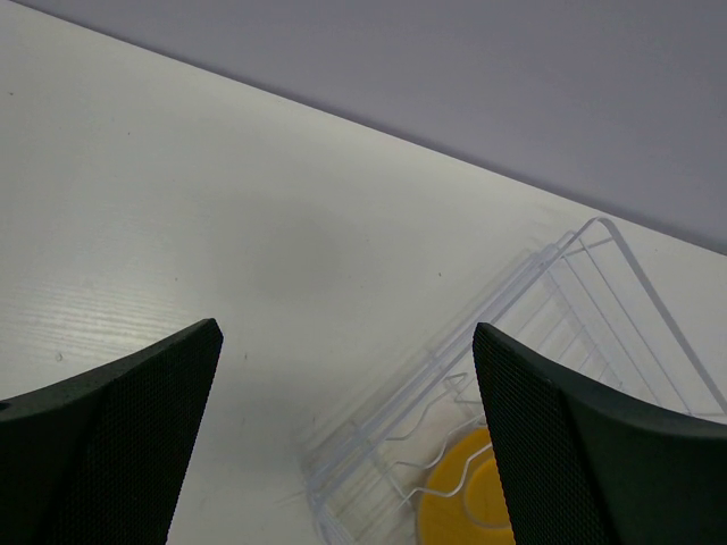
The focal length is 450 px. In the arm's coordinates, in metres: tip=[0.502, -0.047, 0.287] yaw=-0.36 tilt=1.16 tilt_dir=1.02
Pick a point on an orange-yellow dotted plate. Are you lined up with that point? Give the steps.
Orange-yellow dotted plate: pixel (470, 517)
Spot straight below the gripper: (235, 361)
Offset right in the picture: about 0.182 m
Offset up in the picture: about -0.122 m
Picture right, in the arm's axes = (cos(yaw), sin(yaw)) = (cos(-0.36), sin(-0.36)) = (0.936, -0.352)
Picture up, in the arm's axes = (-sin(yaw), cos(yaw)) = (0.352, 0.936)
Move = offset right * picture right + offset up * picture up = 0.182 * (0.936, -0.352) + (-0.122) * (0.352, 0.936) = (0.127, -0.178) m
Goal = tip + move = (0.502, -0.047) + (0.127, -0.178) = (0.629, -0.225) m
Length of the move = sqrt(0.127^2 + (-0.178)^2) = 0.219 m
Lined up (within 0.02 m)? 0.219 >= 0.02, so no
